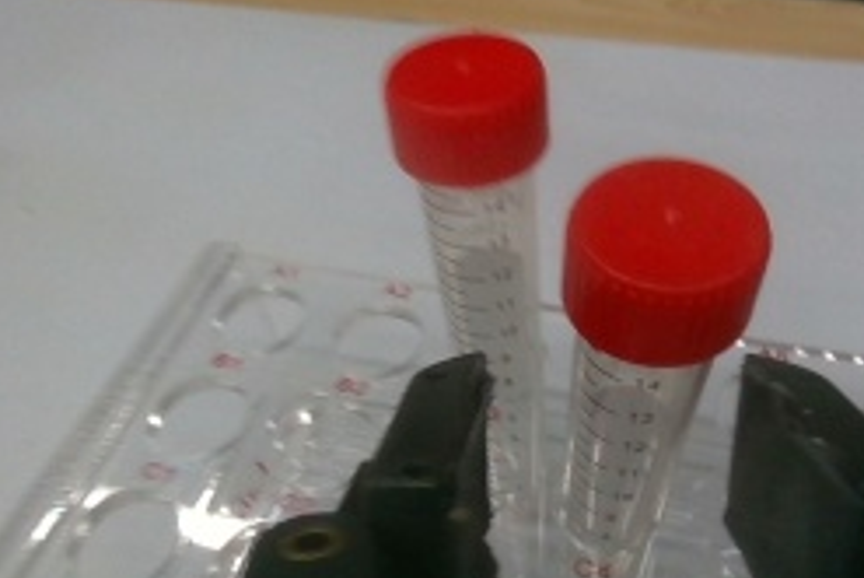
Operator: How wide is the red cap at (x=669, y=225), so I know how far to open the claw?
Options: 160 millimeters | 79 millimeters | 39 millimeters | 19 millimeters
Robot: 19 millimeters
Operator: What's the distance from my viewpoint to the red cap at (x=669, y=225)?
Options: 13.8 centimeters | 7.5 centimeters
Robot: 7.5 centimeters
